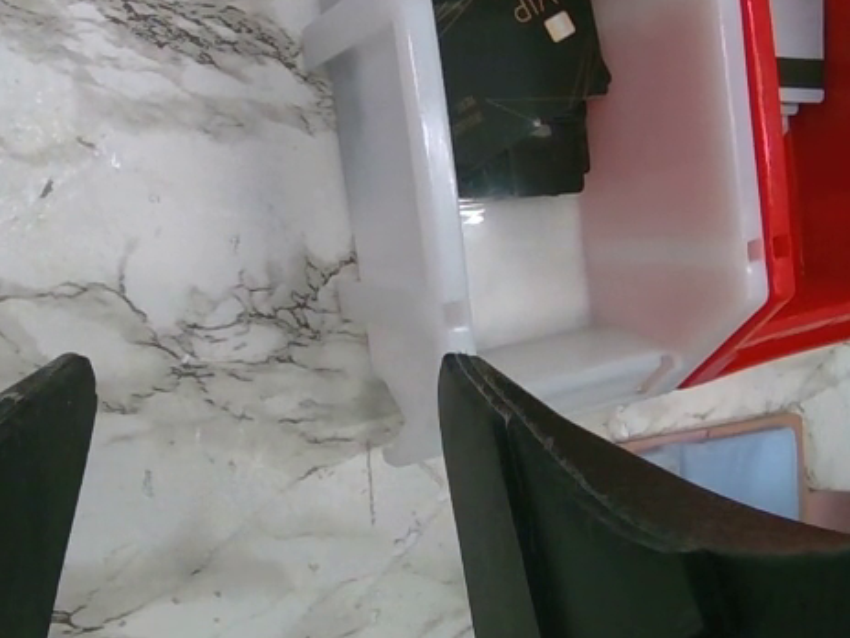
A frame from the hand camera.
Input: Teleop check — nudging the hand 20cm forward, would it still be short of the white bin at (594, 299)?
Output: no
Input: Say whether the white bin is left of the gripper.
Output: no
